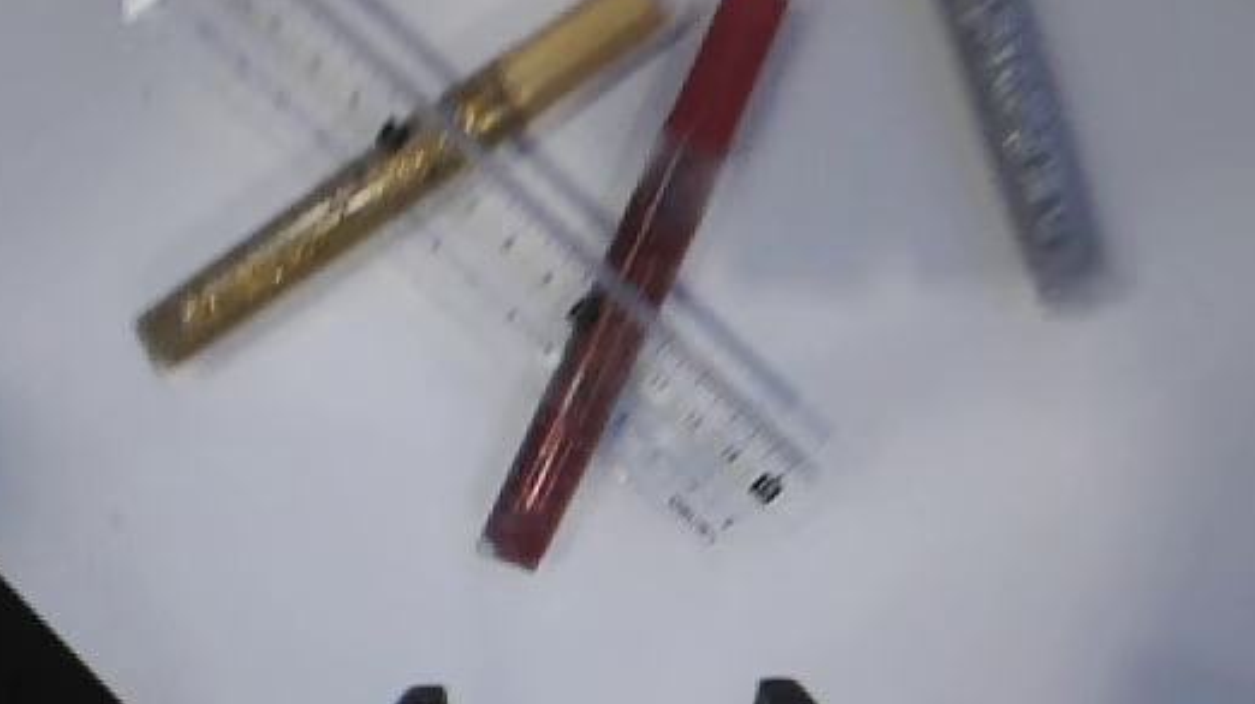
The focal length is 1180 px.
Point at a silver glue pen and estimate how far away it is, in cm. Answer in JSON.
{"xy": [1013, 106], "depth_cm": 21.5}
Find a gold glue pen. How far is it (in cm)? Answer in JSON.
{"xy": [395, 166], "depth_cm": 22.8}
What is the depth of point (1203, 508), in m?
0.23
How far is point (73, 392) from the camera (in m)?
0.26
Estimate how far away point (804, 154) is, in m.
0.23
